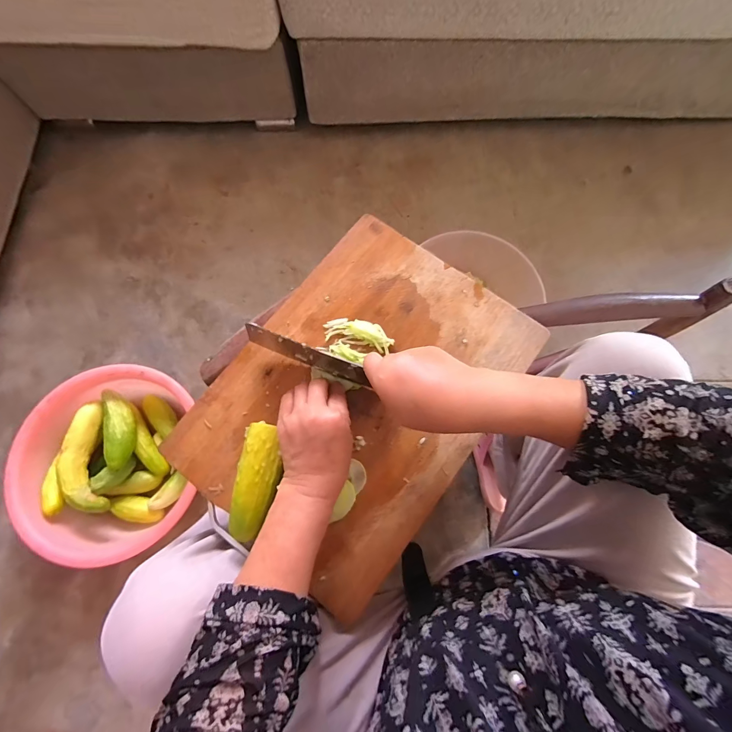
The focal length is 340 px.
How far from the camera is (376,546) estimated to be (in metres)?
0.360

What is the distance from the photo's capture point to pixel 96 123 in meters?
0.980

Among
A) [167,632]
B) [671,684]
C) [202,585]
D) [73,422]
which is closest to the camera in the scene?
[671,684]

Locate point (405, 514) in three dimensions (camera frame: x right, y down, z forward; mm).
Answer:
(43, 161, 367)

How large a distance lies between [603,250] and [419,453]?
93.1 cm

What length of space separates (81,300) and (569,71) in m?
1.342

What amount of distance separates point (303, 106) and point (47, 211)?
29.78 inches

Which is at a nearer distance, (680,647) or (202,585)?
(680,647)

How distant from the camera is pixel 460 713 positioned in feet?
0.629

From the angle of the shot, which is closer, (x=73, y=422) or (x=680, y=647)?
(x=680, y=647)

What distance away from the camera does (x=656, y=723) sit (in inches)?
6.18

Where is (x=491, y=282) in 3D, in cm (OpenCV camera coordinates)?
(31.1, -20.6, 83.3)

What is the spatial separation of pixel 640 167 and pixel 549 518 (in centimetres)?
108.5

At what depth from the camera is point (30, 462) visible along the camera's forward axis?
657mm

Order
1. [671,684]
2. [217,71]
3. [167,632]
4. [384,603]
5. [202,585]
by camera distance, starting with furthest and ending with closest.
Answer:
[217,71] → [384,603] → [202,585] → [167,632] → [671,684]

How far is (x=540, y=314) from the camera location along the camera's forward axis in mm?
465

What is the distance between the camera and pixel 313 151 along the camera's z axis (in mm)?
961

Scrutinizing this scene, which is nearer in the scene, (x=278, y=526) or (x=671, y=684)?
(x=671, y=684)

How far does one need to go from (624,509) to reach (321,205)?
3.019 ft

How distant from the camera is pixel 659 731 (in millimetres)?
155

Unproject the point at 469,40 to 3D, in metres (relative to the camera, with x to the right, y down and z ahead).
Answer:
(0.230, -0.723, 0.750)

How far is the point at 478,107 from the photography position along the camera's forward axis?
919mm

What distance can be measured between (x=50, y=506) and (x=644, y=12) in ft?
5.129
